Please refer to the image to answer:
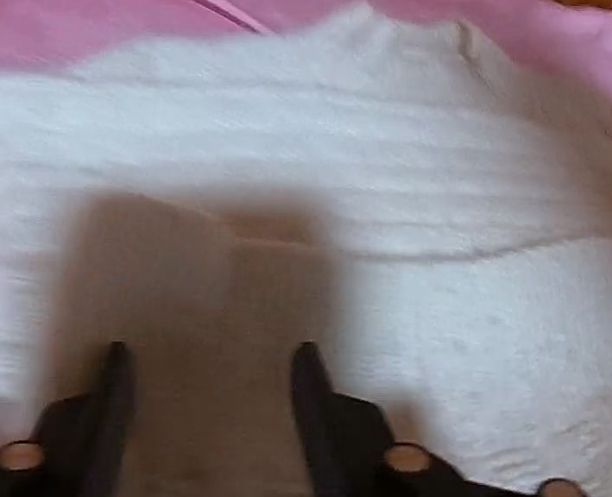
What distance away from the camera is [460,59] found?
28.7 cm

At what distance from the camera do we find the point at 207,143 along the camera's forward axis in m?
0.18

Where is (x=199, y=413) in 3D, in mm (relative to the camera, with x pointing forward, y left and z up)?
(131, 26, -43)

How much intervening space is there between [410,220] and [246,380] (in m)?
0.08

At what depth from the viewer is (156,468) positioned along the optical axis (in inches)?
4.72

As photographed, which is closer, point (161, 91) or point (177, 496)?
point (177, 496)

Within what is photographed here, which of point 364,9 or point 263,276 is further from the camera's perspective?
point 364,9

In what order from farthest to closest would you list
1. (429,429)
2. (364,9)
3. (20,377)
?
(364,9)
(429,429)
(20,377)

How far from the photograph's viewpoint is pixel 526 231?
0.647 feet

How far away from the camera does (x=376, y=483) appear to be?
0.08 m

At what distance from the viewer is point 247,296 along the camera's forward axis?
0.15m

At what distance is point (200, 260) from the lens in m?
0.16

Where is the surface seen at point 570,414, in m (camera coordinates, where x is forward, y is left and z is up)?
(0.161, -0.093, -0.056)

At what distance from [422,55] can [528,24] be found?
0.27m

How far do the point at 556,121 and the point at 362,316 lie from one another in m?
0.22

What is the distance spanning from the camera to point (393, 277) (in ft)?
0.56

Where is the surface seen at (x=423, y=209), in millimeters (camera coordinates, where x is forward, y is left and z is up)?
(190, -43, 14)

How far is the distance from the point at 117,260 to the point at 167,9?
0.683 ft

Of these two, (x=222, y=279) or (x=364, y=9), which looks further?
(x=364, y=9)

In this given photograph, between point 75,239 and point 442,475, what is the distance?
0.12 metres

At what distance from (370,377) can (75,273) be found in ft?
0.29

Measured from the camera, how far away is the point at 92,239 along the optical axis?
14.8cm

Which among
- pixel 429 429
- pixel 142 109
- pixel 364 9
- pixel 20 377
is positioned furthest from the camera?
pixel 364 9
